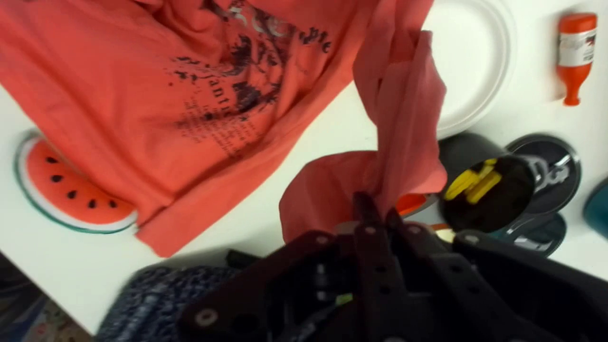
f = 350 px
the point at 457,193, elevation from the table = 42 mm
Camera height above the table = 384 mm
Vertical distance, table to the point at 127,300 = 17 mm
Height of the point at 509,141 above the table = 0 mm
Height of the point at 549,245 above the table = 34 mm
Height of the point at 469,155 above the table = 54 mm
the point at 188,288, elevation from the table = 42 mm
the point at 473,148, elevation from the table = 45 mm
